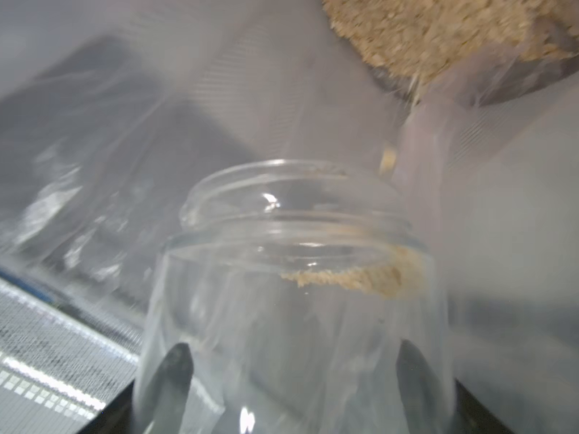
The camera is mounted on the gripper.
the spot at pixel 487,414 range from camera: 6.7 cm
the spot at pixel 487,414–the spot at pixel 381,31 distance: 24.2 cm
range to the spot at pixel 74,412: 34.2 cm
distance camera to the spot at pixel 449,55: 20.1 cm
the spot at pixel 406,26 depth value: 19.5 cm
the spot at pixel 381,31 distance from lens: 20.4 cm
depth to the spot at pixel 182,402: 9.2 cm
